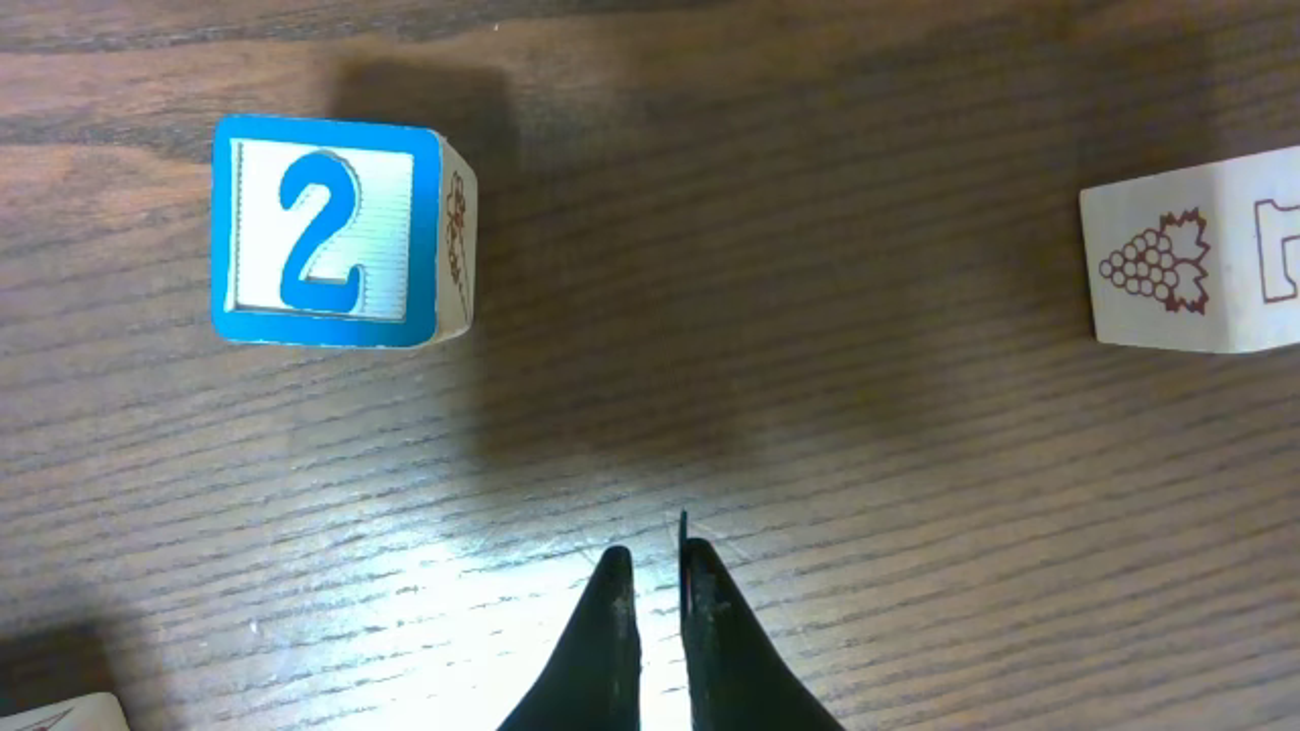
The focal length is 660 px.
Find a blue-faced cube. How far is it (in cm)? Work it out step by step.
Location: (346, 195)
Endpoints: (339, 346), (347, 123)
Apparent span = sqrt((347 - 339)**2 + (346 - 123)**2) = 223 px
Physical span ~ 3.0 cm
Distance = focal length * physical span / apparent span = 660 * 3.0 / 223 = 8.9 cm
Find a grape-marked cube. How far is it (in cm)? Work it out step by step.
Location: (1189, 230)
Endpoints: (1189, 169), (1208, 349)
Apparent span = sqrt((1208 - 1189)**2 + (349 - 169)**2) = 181 px
Physical span ~ 2.9 cm
Distance = focal length * physical span / apparent span = 660 * 2.9 / 181 = 10.6 cm
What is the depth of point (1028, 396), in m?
0.130
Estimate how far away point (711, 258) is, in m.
0.122
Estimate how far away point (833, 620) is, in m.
0.130
